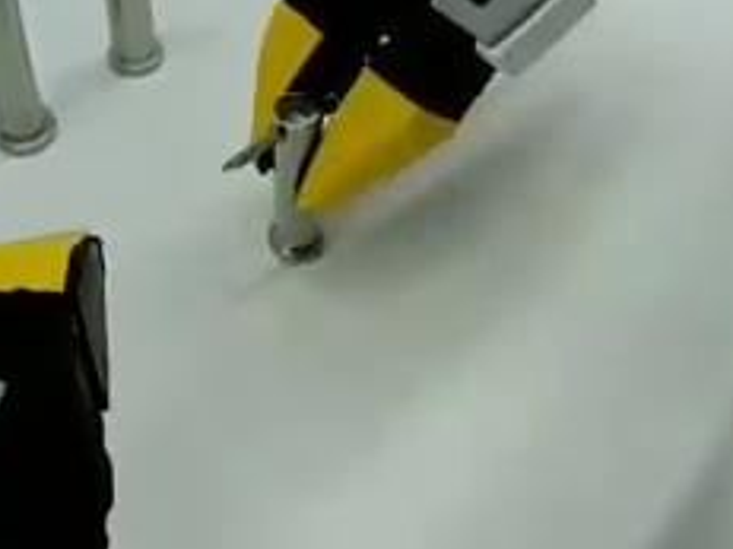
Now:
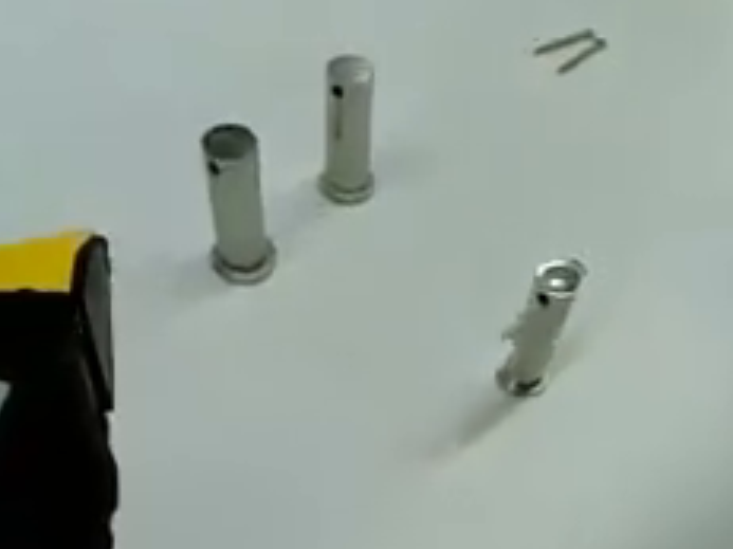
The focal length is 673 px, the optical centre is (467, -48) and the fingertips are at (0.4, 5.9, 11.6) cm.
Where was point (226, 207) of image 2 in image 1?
out of view
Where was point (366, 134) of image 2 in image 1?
out of view
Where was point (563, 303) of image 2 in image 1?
[302, 133]
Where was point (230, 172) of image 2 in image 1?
out of view
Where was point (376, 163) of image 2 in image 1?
[163, 33]
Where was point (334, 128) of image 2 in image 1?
out of view
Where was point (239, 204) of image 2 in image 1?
[5, 63]
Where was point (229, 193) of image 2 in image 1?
out of view
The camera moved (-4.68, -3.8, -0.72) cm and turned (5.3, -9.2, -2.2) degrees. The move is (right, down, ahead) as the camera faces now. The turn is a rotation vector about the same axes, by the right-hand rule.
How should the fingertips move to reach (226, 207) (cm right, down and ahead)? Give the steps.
Match in image 1: out of view, so can't triangulate
Depth by eye ~ 21.1 cm
Right of the camera ~ -8.3 cm
Down from the camera ~ 8.9 cm
Offset = (right, down, depth) - fingertips = (-8.3, 8.9, 21.1) - (0.4, 5.9, 11.6) = (-8.7, 3.0, 9.5) cm
Between the fingers? no
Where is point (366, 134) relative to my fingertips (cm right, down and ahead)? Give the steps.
Match in image 1: out of view, so can't triangulate
Depth by eye ~ 26.6 cm
Right of the camera ~ -4.1 cm
Down from the camera ~ 7.5 cm
Offset = (right, down, depth) - fingertips = (-4.1, 7.5, 26.6) - (0.4, 5.9, 11.6) = (-4.5, 1.6, 15.0) cm
Between the fingers? no
